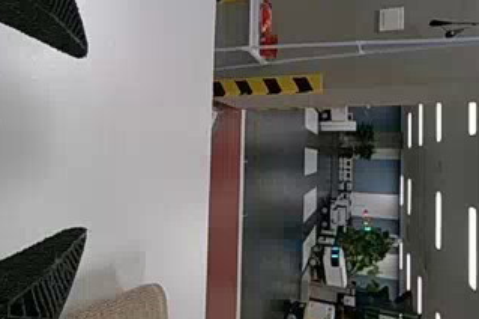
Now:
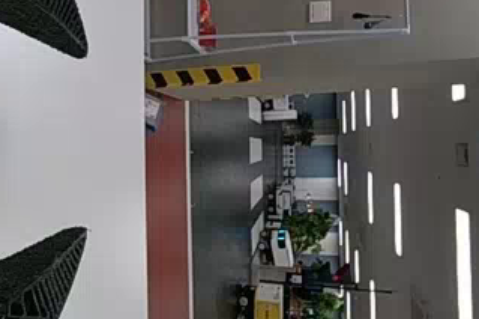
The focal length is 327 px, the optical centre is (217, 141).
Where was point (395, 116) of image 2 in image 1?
[473, 132]
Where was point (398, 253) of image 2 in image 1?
[472, 287]
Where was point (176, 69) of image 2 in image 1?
[235, 79]
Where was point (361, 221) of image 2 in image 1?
[425, 245]
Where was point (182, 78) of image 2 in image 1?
[240, 88]
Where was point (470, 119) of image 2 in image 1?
out of view
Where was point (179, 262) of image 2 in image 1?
[228, 272]
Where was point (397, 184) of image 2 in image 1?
[472, 208]
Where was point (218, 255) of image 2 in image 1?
[267, 268]
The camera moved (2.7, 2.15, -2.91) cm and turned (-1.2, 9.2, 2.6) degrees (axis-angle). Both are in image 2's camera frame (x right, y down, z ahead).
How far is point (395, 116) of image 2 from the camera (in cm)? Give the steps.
Same point in image 1: (473, 132)
Lens distortion: small
With the camera's turn undone = (473, 132) rotated by (1.2, -9.2, -2.6) degrees = (397, 117)
Parallax in x = 397 - 395 = 2 px, too small to triangulate
Depth ≈ 582.6 cm
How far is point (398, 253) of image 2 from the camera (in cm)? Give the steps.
Same point in image 1: (472, 287)
Lens distortion: small
With the camera's turn undone = (472, 287) rotated by (1.2, -9.2, -2.6) degrees = (400, 255)
Parallax in x = 400 - 398 = 2 px, too small to triangulate
Depth ≈ 569.6 cm
